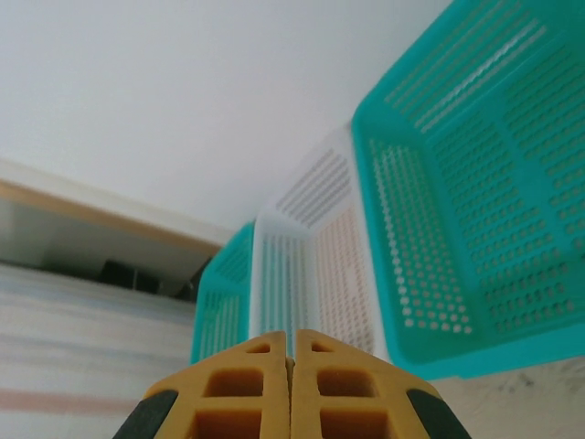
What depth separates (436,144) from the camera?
1.573 feet

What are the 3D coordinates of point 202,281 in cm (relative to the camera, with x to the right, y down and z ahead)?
(-20.5, 14.9, 83.9)

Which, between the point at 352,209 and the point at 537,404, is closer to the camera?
the point at 537,404

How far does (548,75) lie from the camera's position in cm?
37.4

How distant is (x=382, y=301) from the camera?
338 millimetres

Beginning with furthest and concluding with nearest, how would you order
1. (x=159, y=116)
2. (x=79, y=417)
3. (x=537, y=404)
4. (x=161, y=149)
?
(x=79, y=417), (x=161, y=149), (x=159, y=116), (x=537, y=404)

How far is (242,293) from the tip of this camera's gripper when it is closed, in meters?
0.78

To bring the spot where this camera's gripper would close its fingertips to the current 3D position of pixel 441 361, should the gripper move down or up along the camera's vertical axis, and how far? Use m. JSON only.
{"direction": "down", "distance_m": 0.075}

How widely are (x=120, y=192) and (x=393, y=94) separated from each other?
0.57 m

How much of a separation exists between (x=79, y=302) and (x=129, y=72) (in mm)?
629

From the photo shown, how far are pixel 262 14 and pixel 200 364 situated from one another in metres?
0.48

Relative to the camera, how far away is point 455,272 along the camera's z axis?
38.6cm

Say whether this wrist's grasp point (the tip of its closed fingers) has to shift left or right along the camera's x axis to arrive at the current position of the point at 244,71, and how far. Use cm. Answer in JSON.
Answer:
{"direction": "left", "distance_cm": 6.7}

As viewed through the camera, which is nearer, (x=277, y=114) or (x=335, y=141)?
(x=335, y=141)

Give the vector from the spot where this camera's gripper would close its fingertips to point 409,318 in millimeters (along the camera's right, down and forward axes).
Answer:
(108, 59, 236)

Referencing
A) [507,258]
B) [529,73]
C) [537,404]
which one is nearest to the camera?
[537,404]

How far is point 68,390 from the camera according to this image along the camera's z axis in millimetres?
784

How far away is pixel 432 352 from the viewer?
0.31 m

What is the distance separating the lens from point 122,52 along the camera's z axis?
1.607 ft

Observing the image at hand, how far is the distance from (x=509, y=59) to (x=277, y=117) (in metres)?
0.32

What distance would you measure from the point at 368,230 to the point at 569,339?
205mm

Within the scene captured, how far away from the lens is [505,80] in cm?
41.6

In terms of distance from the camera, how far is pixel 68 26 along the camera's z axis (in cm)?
46.3

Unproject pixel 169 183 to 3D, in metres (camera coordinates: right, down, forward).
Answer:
(-0.239, -0.067, 0.713)

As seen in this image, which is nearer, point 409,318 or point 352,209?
point 409,318

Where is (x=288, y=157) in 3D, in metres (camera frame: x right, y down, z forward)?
(-0.004, -0.108, 0.657)

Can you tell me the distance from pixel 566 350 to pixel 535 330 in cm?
12.2
